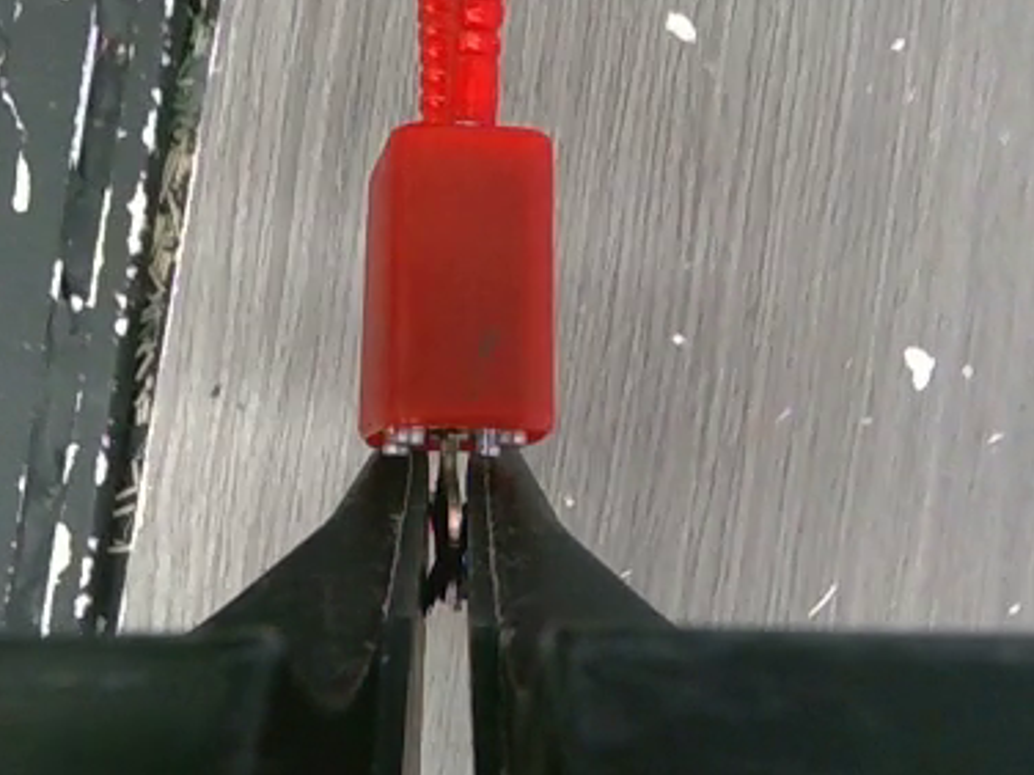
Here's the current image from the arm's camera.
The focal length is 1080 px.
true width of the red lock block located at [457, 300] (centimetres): 2
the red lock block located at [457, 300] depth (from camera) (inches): 4
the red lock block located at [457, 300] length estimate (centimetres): 3
